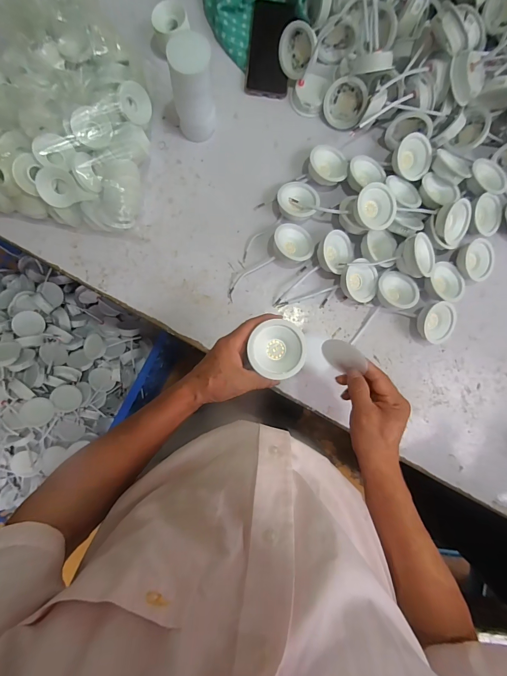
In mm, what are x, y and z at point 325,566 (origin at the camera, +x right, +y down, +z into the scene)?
(51, 161, 228)

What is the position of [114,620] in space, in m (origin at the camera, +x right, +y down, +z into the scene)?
(-0.078, 0.159, 0.183)

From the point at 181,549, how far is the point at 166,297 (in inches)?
16.22

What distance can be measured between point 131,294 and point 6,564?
41.1 centimetres

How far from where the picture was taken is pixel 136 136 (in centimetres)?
52.3

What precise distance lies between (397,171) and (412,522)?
539mm

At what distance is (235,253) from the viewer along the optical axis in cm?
57.6

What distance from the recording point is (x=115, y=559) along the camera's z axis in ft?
0.75

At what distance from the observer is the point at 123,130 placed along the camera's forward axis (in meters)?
0.52

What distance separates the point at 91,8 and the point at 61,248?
356 millimetres

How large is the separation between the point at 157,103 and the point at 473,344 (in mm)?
706

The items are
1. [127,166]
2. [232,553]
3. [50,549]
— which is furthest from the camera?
[127,166]

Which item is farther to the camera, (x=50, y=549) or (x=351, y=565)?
(x=50, y=549)

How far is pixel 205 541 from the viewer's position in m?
0.24

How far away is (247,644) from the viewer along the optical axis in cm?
18.0

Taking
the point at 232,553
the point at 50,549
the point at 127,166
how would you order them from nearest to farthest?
the point at 232,553, the point at 50,549, the point at 127,166

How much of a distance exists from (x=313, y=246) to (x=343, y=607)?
482 mm

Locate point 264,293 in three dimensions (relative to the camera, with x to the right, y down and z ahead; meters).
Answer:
(0.019, -0.078, 0.572)

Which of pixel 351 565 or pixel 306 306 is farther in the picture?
pixel 306 306

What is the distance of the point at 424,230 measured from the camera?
551 millimetres

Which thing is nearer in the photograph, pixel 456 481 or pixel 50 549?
pixel 50 549

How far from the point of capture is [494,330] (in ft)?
1.90

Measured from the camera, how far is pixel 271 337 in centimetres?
40.6
